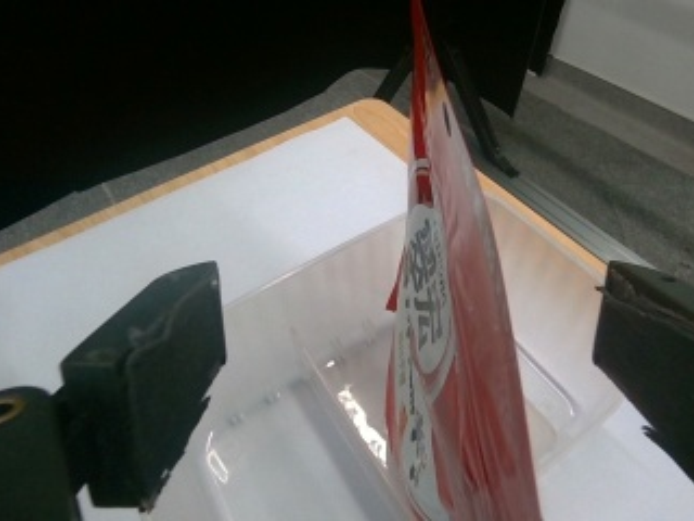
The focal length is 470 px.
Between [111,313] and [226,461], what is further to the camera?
[111,313]

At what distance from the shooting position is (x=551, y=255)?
0.844 feet

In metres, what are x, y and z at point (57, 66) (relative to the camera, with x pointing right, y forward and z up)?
(-0.588, 0.983, 0.396)

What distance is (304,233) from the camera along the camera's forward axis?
0.398 metres

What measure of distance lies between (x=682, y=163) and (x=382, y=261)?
1.500m

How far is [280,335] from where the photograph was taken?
27.6 centimetres

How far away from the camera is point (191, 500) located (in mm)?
271

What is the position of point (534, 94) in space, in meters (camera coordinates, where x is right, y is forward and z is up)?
(0.669, 1.641, 0.591)

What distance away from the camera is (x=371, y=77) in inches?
65.81

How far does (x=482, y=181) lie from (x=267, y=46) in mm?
972

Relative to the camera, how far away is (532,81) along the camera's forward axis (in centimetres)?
169.3

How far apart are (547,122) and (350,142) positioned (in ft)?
4.285

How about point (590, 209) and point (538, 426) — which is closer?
point (538, 426)

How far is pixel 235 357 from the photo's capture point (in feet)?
0.870

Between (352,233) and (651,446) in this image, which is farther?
(352,233)

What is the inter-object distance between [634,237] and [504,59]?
1.923ft

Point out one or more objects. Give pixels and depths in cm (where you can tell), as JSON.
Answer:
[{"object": "bag", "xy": [450, 326]}, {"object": "container", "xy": [554, 272], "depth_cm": 26.1}]

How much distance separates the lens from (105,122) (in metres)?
1.115
